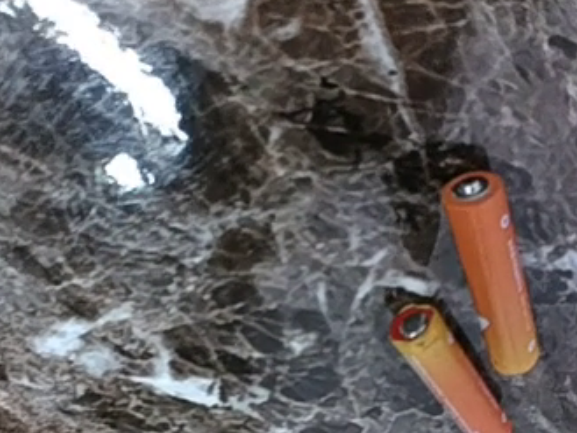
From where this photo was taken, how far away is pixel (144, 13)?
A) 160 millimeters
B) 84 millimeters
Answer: B
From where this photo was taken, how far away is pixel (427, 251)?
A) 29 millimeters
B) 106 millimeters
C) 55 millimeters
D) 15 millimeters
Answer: B
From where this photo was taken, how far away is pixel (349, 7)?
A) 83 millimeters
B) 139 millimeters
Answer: A
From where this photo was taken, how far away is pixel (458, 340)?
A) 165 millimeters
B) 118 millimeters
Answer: B
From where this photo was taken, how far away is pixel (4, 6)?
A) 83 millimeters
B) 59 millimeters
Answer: A
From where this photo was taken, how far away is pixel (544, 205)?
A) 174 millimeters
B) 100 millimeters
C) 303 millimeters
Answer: B
